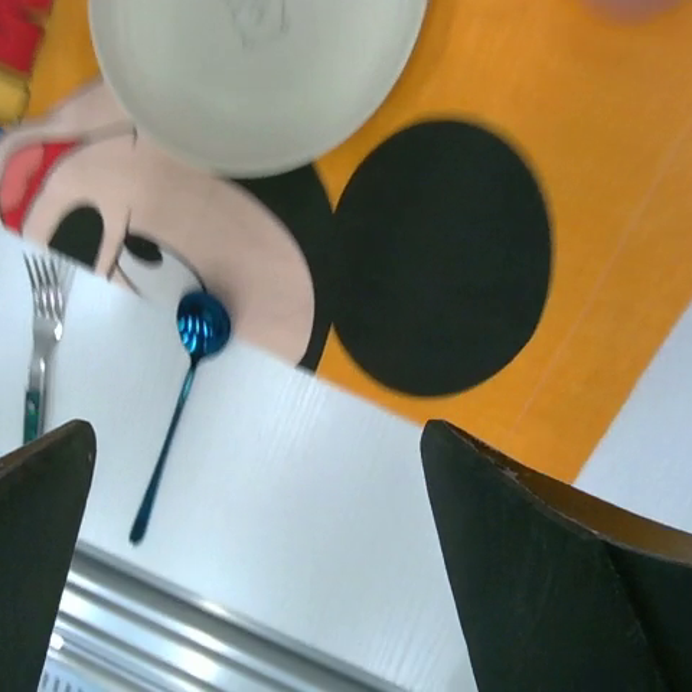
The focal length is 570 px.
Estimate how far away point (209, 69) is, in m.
0.347
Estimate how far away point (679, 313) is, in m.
0.311
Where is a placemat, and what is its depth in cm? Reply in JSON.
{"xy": [483, 265], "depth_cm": 33.2}
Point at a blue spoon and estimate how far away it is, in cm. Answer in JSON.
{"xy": [205, 327], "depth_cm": 36.4}
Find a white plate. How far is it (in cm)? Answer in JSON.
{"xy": [247, 87], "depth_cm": 34.3}
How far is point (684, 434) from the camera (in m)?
0.325
